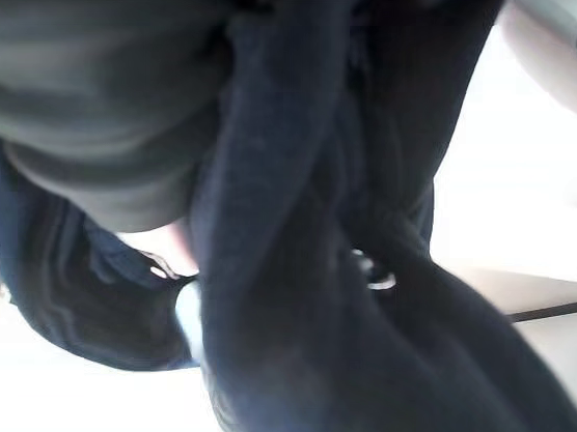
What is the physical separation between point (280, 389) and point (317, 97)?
2.43 inches

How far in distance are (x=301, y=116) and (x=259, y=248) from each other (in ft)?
0.10

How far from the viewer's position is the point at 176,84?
0.06 m

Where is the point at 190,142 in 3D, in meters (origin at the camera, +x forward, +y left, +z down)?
(0.071, 0.021, -0.016)

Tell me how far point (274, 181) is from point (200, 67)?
0.088ft

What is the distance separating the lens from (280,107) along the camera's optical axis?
69mm

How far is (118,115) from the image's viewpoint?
0.200ft

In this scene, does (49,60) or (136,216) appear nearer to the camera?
(49,60)

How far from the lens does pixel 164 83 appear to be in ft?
0.20

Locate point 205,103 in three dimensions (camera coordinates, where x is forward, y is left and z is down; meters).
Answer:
(0.067, 0.017, -0.023)

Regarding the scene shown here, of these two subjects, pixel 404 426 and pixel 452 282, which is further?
pixel 452 282

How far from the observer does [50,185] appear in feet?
0.25

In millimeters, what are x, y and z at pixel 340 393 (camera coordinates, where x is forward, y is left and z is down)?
(67, -11, 36)

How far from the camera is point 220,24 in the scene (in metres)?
0.06

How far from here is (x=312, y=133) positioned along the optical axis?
0.07 m

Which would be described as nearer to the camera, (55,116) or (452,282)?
(55,116)

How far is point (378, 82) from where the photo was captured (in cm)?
11.4

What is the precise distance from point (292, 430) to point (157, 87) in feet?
0.24

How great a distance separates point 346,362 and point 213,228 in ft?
0.14

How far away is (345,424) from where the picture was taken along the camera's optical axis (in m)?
0.06
